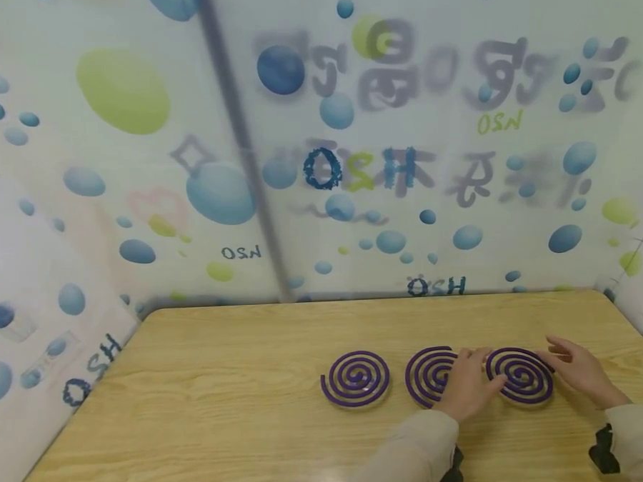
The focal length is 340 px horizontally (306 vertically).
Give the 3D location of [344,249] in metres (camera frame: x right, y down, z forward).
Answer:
(0.049, 0.019, 0.703)

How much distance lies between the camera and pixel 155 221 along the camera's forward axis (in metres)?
0.69

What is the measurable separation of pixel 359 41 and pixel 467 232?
15.93 inches

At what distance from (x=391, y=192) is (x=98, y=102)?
475mm

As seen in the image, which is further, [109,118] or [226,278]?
[226,278]

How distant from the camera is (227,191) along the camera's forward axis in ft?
2.03

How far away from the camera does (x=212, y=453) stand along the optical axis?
1.705 feet

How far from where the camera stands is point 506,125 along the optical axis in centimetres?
51.8

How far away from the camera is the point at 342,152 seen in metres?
0.59

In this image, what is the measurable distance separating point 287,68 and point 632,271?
2.426ft

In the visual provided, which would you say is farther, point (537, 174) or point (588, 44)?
point (537, 174)

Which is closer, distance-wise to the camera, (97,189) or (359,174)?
(359,174)

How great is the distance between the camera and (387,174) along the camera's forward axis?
591mm

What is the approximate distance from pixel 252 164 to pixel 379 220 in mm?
252

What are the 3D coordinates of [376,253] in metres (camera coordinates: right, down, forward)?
(0.114, 0.028, 0.694)

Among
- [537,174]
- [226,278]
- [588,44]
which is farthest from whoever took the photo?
[226,278]

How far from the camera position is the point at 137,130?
1.889 feet

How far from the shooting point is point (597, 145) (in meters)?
0.51

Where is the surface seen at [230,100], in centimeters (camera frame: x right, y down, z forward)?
(-13.5, -23.3, 53.0)

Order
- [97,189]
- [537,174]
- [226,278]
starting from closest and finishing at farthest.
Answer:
[537,174]
[97,189]
[226,278]

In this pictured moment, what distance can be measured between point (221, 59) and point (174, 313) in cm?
56.4

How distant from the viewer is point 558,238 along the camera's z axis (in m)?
0.60

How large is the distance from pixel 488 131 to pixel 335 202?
297mm
